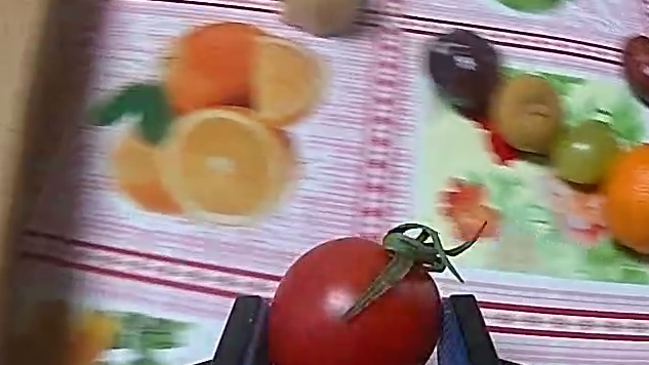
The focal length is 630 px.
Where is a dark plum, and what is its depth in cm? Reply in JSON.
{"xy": [464, 71], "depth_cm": 21.8}
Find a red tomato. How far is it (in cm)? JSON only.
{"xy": [355, 335], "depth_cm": 10.7}
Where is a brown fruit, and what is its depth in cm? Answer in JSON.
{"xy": [526, 110], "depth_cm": 20.7}
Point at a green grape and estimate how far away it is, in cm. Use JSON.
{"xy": [582, 151], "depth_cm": 20.5}
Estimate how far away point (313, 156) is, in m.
0.215
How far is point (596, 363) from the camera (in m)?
0.178
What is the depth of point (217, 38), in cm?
24.3
